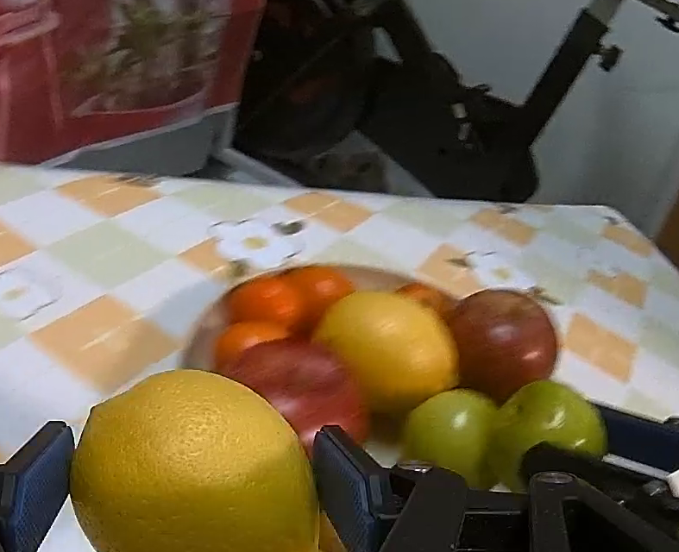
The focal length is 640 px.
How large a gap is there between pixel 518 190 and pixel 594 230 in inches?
28.63

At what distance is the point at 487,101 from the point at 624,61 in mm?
391

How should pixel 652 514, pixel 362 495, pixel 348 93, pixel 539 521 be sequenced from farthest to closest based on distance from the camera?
pixel 348 93 → pixel 652 514 → pixel 362 495 → pixel 539 521

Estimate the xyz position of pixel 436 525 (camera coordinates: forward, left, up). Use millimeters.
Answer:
(88, -15, -35)

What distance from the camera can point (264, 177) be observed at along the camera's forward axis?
1.411m

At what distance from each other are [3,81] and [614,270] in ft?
2.661

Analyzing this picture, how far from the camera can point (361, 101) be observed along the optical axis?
134.1cm

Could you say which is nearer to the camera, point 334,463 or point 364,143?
point 334,463

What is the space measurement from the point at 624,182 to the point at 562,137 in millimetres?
179

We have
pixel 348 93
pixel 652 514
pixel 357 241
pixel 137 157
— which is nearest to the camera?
pixel 652 514

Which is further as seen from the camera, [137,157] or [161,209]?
[137,157]

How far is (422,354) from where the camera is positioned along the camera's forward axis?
278mm

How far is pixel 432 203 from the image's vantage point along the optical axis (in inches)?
20.96

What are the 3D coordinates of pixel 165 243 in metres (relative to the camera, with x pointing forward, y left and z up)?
(0.380, 0.105, 0.020)

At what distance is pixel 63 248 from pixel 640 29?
1.333 metres

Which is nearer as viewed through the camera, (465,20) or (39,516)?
(39,516)

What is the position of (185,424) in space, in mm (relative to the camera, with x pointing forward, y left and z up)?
(127, 31, -31)

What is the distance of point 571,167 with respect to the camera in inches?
57.00

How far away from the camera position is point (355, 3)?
3.987ft

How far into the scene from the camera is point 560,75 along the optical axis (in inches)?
43.54

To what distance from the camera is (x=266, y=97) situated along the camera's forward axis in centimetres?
141.1

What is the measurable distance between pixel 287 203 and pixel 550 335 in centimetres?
22.9

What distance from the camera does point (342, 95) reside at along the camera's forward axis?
1343 mm
